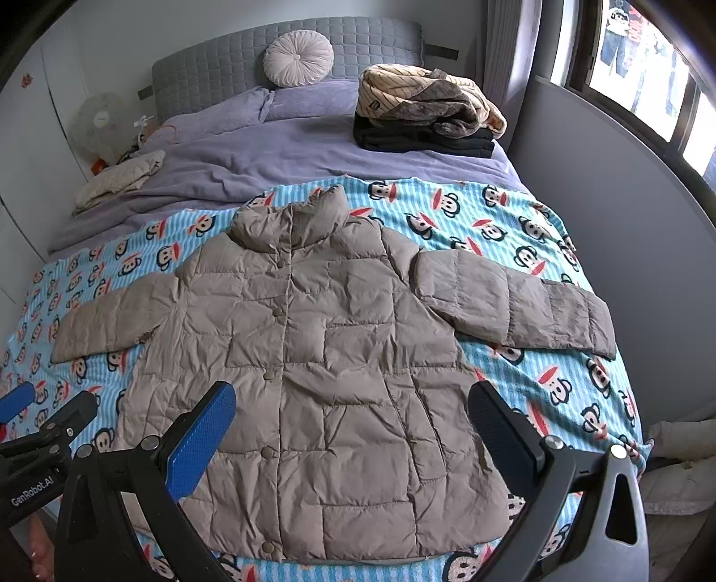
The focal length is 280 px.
The depth of pixel (150, 225) is fifty-six centimetres.
The distance from the camera to pixel (392, 502) comes out to twenty-four centimetres.
Pixel (496, 298) has a depth from the camera of forty centimetres.
The distance from the camera to pixel (461, 506) is twenty-four centimetres.
